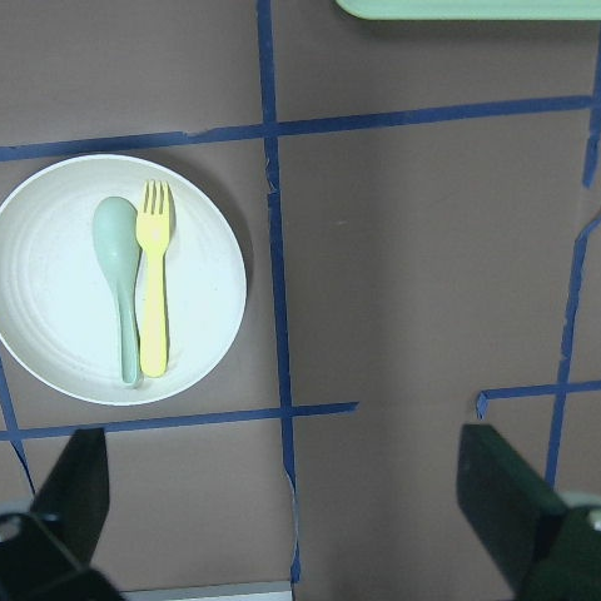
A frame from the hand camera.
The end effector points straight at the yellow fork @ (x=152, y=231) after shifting 8.2cm to the left and 3.1cm up.
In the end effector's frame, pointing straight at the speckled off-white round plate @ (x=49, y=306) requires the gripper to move down.
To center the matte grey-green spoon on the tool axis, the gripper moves 10.9cm to the left and 2.0cm up.
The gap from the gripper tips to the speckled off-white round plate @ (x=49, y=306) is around 34.9cm.
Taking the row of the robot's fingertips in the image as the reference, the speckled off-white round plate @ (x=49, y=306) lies above it.
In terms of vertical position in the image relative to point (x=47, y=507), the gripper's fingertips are further up.
